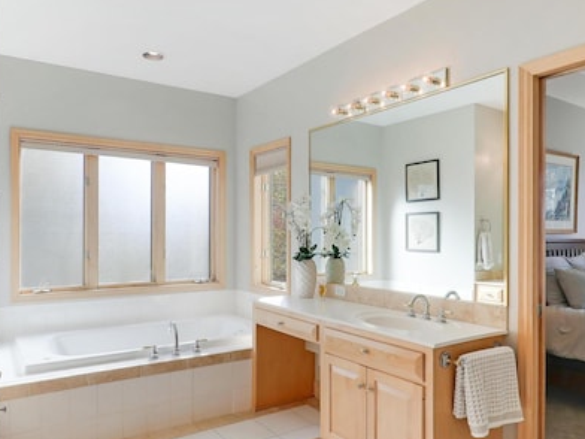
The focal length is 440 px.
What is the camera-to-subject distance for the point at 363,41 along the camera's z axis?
120 inches

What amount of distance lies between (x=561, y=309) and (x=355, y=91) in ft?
7.57

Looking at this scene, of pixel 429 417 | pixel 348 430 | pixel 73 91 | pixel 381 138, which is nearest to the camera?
pixel 429 417

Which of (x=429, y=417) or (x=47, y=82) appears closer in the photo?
(x=429, y=417)

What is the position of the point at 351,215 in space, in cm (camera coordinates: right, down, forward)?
(42, -2, 323)

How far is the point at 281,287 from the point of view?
3858mm

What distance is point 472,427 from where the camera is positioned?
1969 millimetres

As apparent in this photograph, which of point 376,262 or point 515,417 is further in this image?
point 376,262

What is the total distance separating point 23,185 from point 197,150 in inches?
59.9

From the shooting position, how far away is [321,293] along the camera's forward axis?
11.2 ft

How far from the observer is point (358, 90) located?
3.09 metres

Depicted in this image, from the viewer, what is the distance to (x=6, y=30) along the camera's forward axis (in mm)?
2869

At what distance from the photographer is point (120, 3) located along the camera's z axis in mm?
2587

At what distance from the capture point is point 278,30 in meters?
3.00

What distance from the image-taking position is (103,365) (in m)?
2.77

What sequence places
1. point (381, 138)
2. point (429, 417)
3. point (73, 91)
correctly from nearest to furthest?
point (429, 417) < point (381, 138) < point (73, 91)

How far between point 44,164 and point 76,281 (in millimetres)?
1002

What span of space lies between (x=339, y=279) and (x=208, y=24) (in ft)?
6.48

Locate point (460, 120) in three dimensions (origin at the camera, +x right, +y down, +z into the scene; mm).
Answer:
(921, -546, 2516)

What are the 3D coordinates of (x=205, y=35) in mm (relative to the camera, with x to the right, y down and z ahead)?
(-604, -1261, 3030)

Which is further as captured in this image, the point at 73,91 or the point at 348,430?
the point at 73,91

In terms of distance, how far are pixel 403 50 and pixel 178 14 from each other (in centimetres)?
141

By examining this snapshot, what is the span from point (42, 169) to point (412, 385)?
321cm
